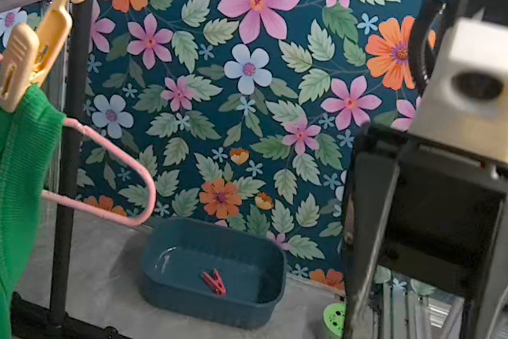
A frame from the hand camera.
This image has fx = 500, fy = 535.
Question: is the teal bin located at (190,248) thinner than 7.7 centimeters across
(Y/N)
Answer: N.

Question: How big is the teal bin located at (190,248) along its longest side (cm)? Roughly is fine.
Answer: 26 centimeters.

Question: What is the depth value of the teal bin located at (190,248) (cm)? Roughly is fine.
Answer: 98 centimeters.

